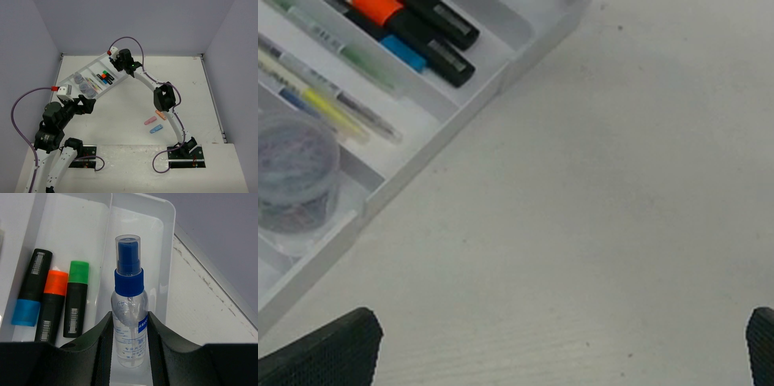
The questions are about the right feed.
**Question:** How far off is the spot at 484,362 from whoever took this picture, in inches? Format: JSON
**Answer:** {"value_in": 16}

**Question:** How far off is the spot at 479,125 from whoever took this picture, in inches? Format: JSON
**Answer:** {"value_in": 19}

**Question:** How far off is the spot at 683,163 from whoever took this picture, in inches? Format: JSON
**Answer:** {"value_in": 21}

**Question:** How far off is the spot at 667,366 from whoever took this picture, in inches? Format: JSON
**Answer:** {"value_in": 17}

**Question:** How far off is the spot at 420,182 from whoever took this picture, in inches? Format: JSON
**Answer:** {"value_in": 18}

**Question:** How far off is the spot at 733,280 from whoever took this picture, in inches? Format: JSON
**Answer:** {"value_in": 19}

